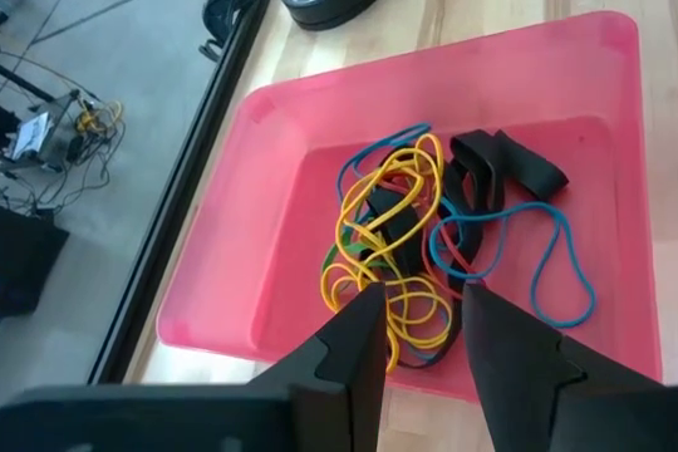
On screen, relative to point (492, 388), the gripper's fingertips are higher.
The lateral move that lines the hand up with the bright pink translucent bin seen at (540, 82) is 7.7 cm right.
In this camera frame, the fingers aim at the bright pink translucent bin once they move up.
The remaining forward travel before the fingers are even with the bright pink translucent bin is 15.2 cm.
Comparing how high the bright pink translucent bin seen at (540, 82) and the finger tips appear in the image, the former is higher.
